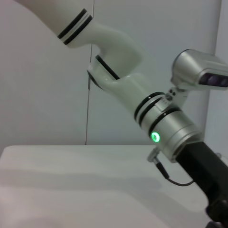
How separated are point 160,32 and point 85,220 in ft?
1.75

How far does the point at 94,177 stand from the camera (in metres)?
0.58

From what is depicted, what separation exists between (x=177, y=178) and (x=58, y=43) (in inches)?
17.21

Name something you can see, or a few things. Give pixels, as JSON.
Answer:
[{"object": "green light", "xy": [155, 138]}]

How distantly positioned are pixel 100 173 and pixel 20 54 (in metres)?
0.36

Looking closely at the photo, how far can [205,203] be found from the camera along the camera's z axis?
1.694 ft

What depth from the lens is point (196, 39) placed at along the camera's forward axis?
31.32 inches

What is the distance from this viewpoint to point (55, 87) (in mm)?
752

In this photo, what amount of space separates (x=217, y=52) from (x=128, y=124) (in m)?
0.32

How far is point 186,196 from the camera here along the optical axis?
0.53 meters

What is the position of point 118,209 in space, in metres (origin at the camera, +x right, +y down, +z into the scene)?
(0.007, 0.158, 0.478)

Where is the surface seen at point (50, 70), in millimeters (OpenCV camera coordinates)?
(-161, -110, 743)

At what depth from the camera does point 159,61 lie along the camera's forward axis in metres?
0.79

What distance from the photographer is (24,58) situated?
2.393 feet

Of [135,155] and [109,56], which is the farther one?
[135,155]

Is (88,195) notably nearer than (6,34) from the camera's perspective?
Yes

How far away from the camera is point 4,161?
63.4 cm
